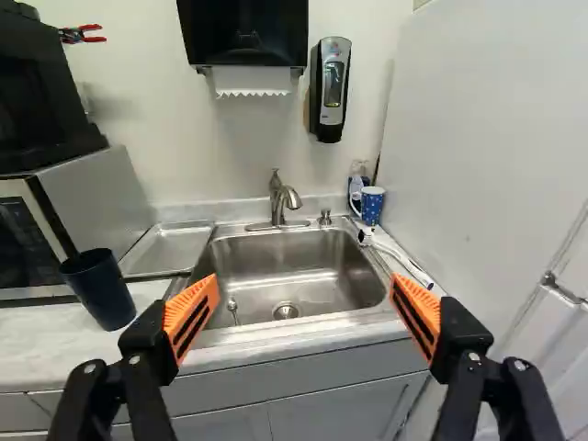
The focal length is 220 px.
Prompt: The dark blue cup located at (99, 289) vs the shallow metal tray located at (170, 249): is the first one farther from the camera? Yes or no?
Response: No.

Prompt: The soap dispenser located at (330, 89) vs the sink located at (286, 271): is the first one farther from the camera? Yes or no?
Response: No.

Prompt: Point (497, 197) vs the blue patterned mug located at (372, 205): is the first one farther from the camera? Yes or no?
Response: No.

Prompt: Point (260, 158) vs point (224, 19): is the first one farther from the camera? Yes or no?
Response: Yes.

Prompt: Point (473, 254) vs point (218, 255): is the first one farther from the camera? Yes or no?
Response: No.

